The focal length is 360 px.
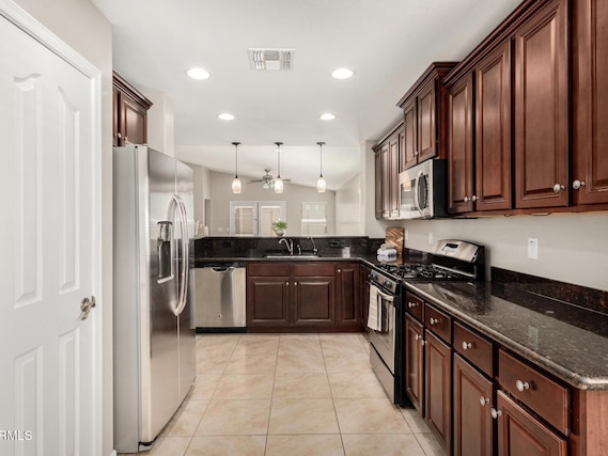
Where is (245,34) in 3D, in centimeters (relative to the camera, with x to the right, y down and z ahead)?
(-36, -117, 219)

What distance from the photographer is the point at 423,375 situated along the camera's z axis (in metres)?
2.23

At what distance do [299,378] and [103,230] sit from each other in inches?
80.8

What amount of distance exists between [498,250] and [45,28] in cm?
269

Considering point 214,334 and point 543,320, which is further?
point 214,334

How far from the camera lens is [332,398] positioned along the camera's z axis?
2775 millimetres

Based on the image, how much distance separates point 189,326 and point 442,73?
2.60 metres

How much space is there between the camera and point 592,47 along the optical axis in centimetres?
126

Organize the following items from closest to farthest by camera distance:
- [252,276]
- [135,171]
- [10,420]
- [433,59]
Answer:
[10,420] → [135,171] → [433,59] → [252,276]

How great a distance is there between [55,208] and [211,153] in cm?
561

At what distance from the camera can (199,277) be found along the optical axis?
437 centimetres

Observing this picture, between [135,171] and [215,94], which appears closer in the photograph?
[135,171]

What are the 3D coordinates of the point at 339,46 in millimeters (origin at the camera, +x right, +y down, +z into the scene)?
(226, -1168, 2340)

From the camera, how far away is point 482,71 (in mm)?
2000

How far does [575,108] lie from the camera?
1343 millimetres

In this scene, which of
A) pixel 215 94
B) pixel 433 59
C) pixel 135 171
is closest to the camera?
pixel 135 171

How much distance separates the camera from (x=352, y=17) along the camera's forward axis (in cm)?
202

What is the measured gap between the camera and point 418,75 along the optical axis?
9.24 feet

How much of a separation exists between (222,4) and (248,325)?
11.3 feet

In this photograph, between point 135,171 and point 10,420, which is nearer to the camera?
point 10,420

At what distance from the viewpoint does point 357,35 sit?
7.25 ft

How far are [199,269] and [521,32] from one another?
12.4 feet

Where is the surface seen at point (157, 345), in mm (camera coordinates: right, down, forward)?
(-909, 730, 2239)
